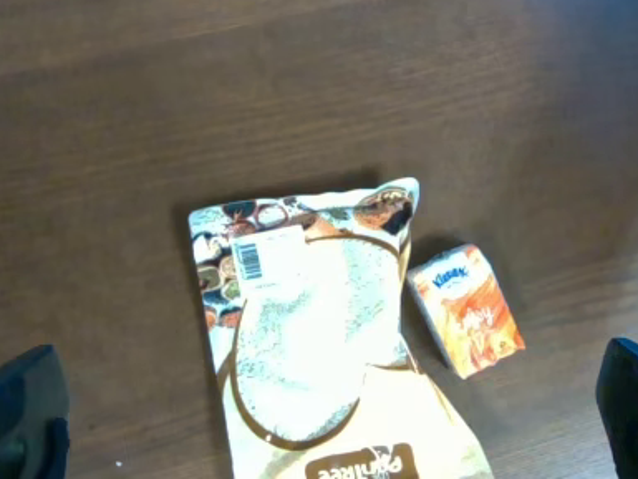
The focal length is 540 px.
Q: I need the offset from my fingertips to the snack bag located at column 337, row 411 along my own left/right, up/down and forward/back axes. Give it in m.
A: 0.00m right / 0.21m down / 0.17m forward
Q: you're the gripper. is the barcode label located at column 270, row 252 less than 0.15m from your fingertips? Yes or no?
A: no
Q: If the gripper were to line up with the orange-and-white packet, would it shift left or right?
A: right
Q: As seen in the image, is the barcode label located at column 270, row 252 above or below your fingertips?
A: above
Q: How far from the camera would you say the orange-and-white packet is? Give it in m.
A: 0.35m
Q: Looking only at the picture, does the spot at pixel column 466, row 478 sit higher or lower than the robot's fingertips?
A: lower
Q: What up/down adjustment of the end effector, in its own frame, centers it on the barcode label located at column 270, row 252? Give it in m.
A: 0.13m down
